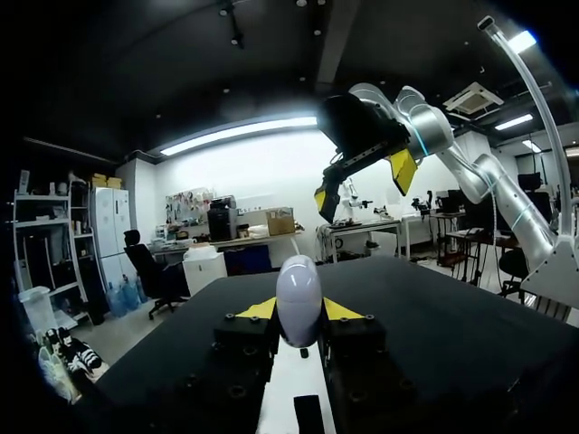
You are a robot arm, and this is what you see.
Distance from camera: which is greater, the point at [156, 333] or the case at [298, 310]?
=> point at [156, 333]
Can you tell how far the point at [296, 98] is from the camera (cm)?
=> 266.9
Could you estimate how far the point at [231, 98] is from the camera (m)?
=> 2.451
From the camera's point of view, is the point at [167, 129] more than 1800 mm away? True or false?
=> True.
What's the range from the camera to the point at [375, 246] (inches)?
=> 115.3
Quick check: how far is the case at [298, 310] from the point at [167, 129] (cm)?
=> 396.0
